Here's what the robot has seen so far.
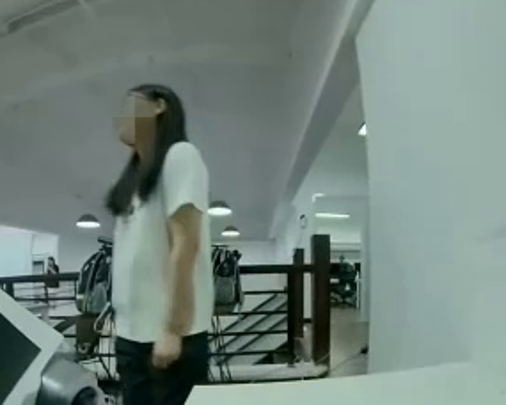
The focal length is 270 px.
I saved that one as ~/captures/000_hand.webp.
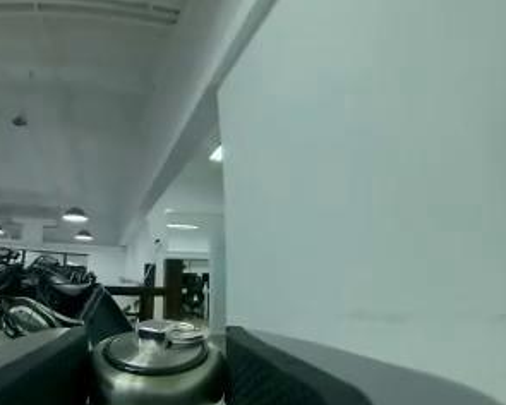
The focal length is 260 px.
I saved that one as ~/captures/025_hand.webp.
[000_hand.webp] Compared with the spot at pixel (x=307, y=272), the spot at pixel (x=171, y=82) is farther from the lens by 1.6m.
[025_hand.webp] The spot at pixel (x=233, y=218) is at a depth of 1.2m.
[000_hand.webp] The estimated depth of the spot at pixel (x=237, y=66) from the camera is 3.6m.
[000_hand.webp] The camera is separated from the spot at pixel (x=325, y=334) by 2.1m.
